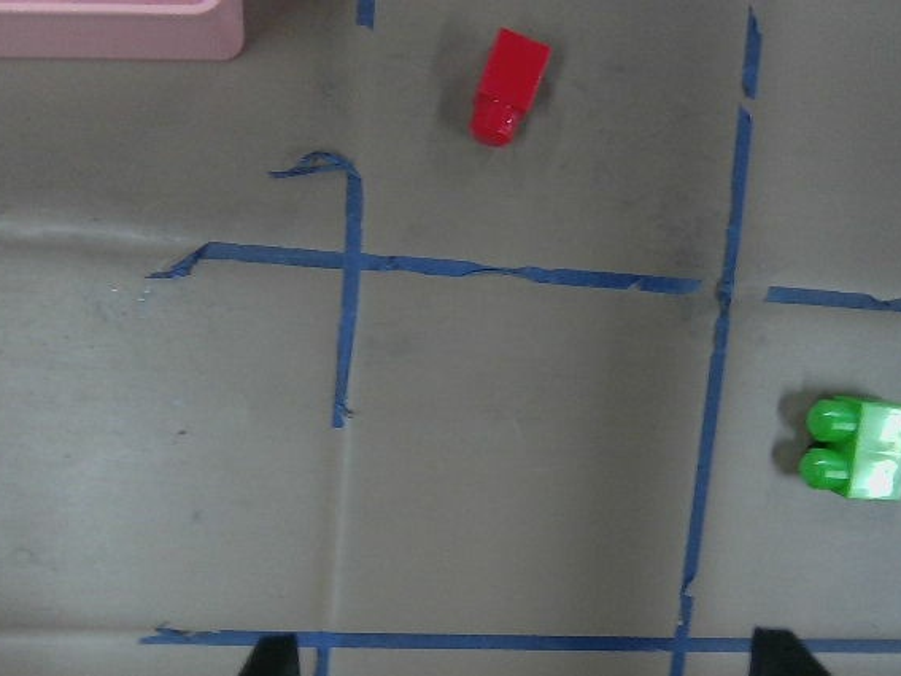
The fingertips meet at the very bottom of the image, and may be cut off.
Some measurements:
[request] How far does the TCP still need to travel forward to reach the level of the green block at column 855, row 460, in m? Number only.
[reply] 0.303
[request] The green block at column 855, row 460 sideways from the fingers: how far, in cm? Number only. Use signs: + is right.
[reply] 23.2
